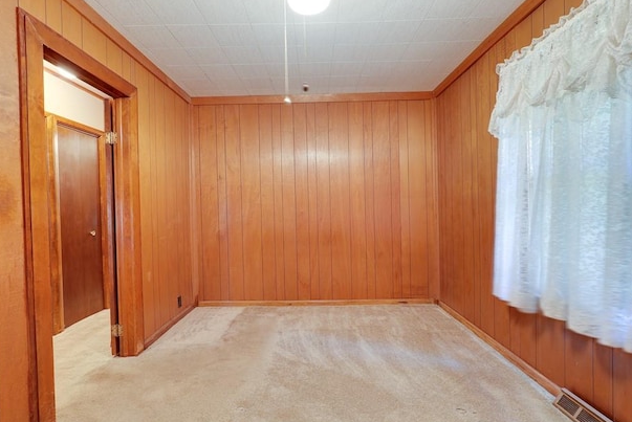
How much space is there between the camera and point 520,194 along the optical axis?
2.05 m

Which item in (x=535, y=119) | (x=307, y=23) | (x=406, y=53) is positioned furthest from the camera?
(x=406, y=53)

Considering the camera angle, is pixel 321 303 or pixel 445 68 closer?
pixel 445 68

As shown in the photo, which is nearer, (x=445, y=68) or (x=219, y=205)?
(x=445, y=68)

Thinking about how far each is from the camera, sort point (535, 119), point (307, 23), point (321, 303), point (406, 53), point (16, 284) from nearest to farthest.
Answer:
1. point (16, 284)
2. point (535, 119)
3. point (307, 23)
4. point (406, 53)
5. point (321, 303)

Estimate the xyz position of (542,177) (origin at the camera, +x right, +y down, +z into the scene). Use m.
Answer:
(1.24, -0.18, 1.85)

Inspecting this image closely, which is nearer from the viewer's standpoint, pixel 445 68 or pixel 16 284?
pixel 16 284

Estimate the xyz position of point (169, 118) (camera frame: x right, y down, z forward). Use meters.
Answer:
(-1.45, -0.91, 3.28)

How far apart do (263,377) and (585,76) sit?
2.42 metres

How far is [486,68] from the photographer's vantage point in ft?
8.64

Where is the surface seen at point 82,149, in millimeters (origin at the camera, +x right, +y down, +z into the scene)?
(-2471, -652, 3498)

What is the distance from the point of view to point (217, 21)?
2.29 metres

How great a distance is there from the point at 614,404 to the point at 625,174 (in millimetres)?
1062

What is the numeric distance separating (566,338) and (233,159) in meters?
3.33

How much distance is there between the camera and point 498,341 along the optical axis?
2.53m

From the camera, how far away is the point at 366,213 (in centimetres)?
383

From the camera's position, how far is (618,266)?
55.3 inches

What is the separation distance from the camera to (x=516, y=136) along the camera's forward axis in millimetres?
2115

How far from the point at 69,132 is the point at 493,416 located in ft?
13.7

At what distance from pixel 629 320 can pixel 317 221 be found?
2794mm

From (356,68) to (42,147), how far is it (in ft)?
8.17

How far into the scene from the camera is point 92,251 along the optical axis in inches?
142

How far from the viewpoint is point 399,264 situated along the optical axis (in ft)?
12.6
